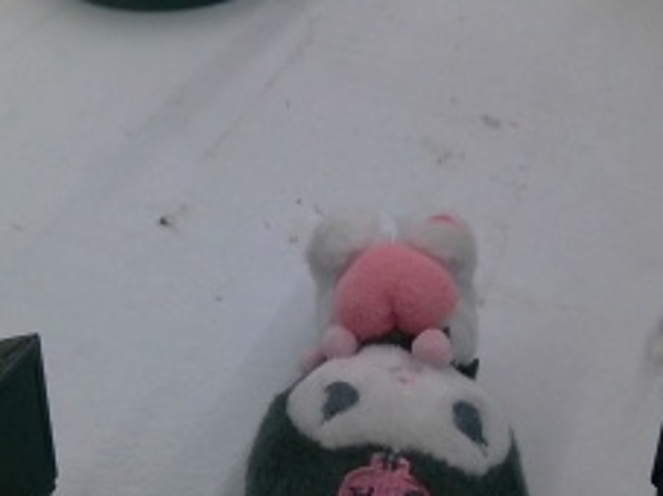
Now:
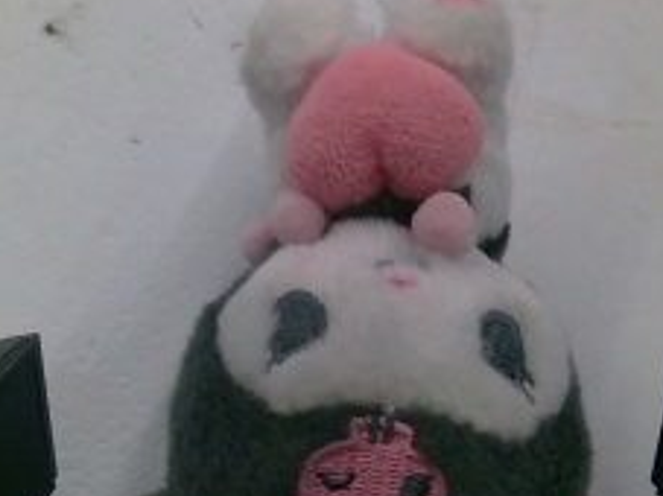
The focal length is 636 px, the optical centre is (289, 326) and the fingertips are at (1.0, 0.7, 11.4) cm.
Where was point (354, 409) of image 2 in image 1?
[374, 447]
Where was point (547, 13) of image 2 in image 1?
[511, 231]
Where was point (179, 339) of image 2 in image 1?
[243, 436]
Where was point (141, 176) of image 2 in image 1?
[221, 322]
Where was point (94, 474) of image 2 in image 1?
out of view
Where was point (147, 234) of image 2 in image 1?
[223, 362]
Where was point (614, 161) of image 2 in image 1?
[560, 332]
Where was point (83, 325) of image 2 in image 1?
[173, 422]
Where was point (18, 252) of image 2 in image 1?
[128, 368]
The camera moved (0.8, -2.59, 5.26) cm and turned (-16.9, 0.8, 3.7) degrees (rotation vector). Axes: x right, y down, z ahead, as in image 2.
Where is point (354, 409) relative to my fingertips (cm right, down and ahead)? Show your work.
Match in image 1: (374, 447)
Lens distortion: small
Without the rotation = (374, 447) rotated by (16.9, -0.8, -3.7) degrees = (366, 252)
Disparity in y = 252 - 409 = -157 px
Pixels from centre = 252 - 326 = -74 px
Depth = (focal length · move down - pixels from centre · move ahead) / disparity = (636 · (-2.59) - (-74) · 5.26) / (-157) = (-1647.24 - (-389.24)) / (-157) = -1258 / (-157) = 8.0 cm
Right of the camera = (x - centre x) · depth / focal length = (354 - 289) · 8.0 / 636 = 0.8 cm
Down from the camera = (y - centre y) · depth / focal length = (409 - 326) · 8.0 / 636 = 1.0 cm
From the fingertips = (right, down, depth) - fingertips = (0.8, 1.0, 8.0) - (1.0, 0.7, 11.4) = (-0.2, 0.3, -3.4) cm
Would the fingertips close on that exact spot? maybe
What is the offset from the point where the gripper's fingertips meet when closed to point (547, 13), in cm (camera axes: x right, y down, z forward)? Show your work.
Match in image 1: (511, 231)
Lens distortion: small
Without the rotation = (511, 231) rotated by (16.9, -0.8, -3.7) degrees = (509, 9)
Disparity in x = 509 - 547 = -38 px
Pixels from centre = 509 - 289 = 220 px
Depth = (focal length · move right - pixels from centre · move ahead) / disparity = (636 · 0.8 - 220 · 5.26) / (-38) = (508.8 - 1157.2) / (-38) = -648.4 / (-38) = 17.1 cm
Right of the camera = (x - centre x) · depth / focal length = (547 - 289) · 17.1 / 636 = 6.9 cm
Down from the camera = (y - centre y) · depth / focal length = (13 - 326) · 17.1 / 636 = -8.4 cm
From the fingertips = (right, down, depth) - fingertips = (6.9, -8.4, 17.1) - (1.0, 0.7, 11.4) = (5.9, -9.1, 5.7) cm
Would the fingertips close on that exact spot? no
